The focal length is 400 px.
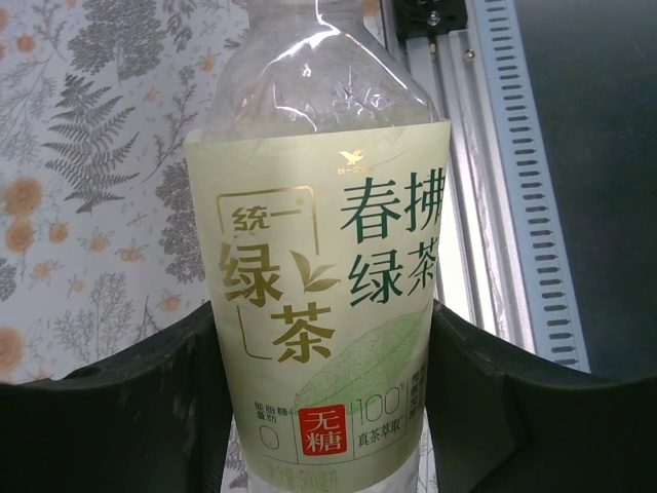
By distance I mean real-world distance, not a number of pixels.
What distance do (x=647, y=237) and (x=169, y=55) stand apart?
487mm

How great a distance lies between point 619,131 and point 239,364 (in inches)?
16.53

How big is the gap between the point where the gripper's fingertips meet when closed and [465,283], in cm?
23.4

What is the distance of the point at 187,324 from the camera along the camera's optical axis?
0.354 feet

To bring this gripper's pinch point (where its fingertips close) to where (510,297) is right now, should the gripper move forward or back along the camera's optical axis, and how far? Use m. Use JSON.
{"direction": "forward", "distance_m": 0.195}

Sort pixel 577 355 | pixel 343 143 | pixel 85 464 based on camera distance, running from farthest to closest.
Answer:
pixel 577 355
pixel 343 143
pixel 85 464

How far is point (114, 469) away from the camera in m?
0.07

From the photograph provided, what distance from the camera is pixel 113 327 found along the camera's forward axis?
0.36 meters

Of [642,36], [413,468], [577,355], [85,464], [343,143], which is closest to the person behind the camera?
[85,464]

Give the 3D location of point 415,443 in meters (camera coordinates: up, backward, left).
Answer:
(-0.058, -0.118, -0.027)

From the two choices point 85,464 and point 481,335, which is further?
point 481,335

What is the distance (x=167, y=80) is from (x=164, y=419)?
1.344ft

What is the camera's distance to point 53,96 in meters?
0.42

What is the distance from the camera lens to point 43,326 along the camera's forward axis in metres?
0.37

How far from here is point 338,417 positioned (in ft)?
0.33

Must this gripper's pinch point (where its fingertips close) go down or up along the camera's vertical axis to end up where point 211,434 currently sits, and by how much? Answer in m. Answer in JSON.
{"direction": "down", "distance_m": 0.032}

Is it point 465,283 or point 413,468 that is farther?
point 465,283

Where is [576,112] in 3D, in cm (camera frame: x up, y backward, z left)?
(12.7, -37.4, -23.7)

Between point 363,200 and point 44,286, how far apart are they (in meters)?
0.40

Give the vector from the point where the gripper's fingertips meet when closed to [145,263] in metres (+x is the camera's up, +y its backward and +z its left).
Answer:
(0.004, -0.222, 0.168)

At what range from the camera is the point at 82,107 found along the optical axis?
1.346ft

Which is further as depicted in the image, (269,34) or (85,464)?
(269,34)

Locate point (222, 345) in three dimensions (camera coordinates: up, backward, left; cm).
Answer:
(-2.6, -10.6, 2.7)

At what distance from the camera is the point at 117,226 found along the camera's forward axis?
38.1cm

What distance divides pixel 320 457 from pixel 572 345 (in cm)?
31.0

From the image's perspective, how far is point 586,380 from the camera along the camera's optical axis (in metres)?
0.07
